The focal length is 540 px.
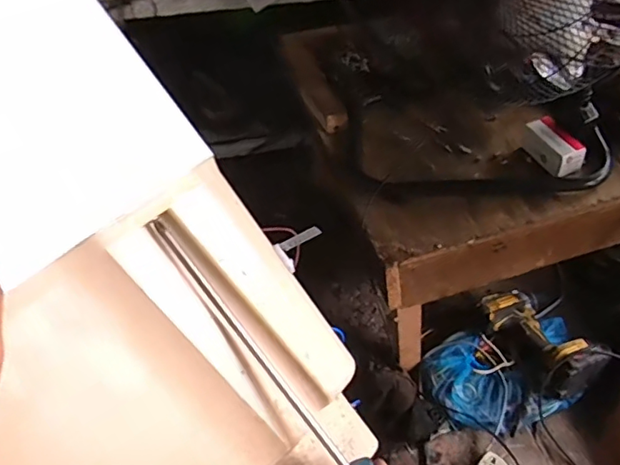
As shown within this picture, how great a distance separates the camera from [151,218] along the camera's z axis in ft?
1.152

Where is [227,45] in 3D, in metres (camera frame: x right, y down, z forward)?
(-0.166, -0.405, 1.283)

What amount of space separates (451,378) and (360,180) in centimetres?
37.6

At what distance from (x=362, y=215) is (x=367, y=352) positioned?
285mm

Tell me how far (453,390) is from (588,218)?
1.168ft

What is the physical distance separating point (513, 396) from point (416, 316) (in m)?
0.213

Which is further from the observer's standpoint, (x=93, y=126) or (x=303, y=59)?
(x=303, y=59)

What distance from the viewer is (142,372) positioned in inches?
13.17

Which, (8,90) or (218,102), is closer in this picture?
(8,90)

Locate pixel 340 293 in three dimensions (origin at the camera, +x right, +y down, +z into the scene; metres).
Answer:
(0.067, 0.126, 1.085)

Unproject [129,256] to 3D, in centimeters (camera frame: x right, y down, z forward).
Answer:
(-10.1, 1.6, 34.1)

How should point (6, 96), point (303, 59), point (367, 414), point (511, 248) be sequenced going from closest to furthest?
point (6, 96) < point (511, 248) < point (367, 414) < point (303, 59)

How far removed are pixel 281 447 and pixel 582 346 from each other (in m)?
0.624

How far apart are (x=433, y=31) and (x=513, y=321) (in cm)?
50.0

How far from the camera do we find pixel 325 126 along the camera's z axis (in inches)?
35.78

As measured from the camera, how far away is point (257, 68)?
51.38 inches

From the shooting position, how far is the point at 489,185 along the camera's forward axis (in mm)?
761

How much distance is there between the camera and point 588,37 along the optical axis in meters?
0.829

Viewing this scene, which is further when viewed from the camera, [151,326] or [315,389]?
[315,389]

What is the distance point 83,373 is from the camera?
0.319 meters

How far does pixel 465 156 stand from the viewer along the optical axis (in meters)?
0.832

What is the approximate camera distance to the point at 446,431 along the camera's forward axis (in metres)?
0.844

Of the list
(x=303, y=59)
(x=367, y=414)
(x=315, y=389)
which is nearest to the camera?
(x=315, y=389)
